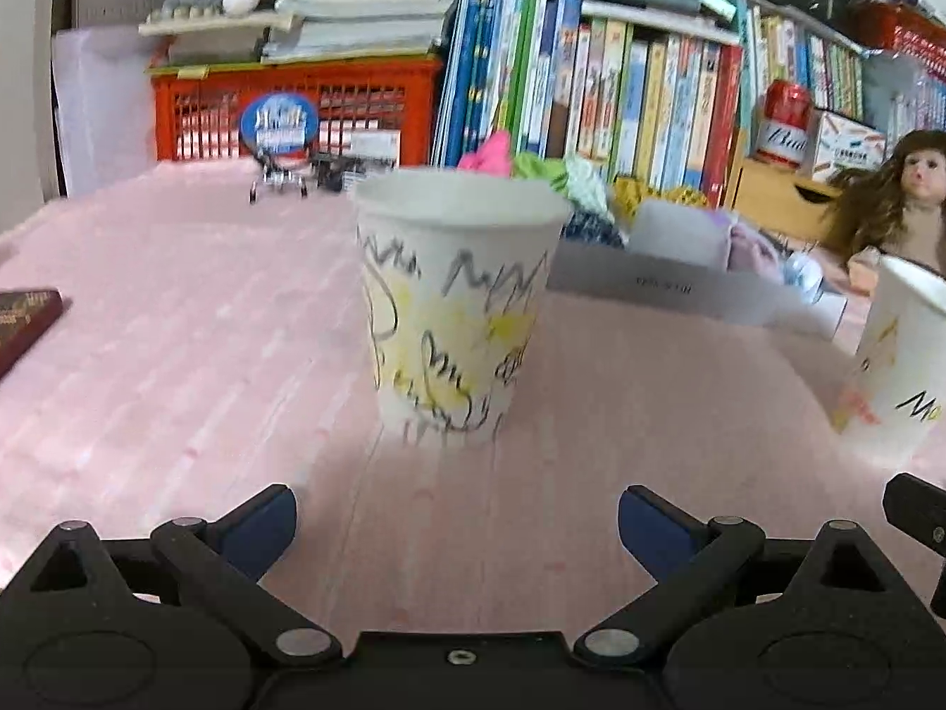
The scribbled cup less wide than 3 cm? No.
The scribbled cup length, in centimeters? 10.2 cm.
